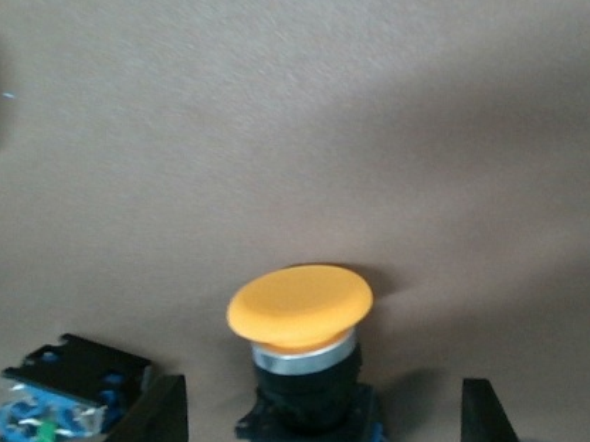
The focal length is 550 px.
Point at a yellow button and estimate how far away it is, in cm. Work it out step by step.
Pixel: (295, 308)
Endpoints: (229, 308), (369, 308)
Apparent span = 369 - 229 = 140 px
Actual span ~ 3.8 cm
Distance = focal length * actual span / apparent span = 550 * 3.8 / 140 = 14.9 cm
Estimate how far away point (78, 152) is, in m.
0.17
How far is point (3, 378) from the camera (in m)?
0.17
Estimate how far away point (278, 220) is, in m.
0.17
